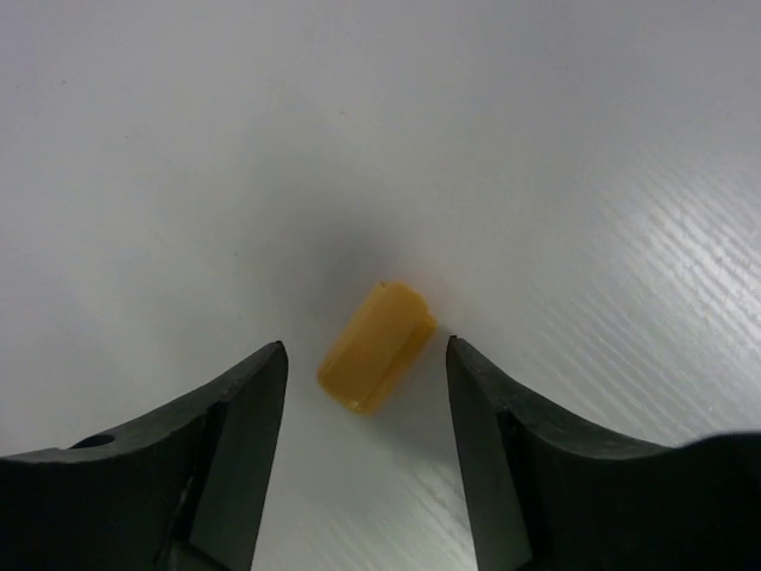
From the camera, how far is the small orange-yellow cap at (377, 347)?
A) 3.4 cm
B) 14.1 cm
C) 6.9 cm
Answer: B)
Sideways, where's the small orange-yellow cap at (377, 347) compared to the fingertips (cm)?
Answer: 0.4 cm to the right
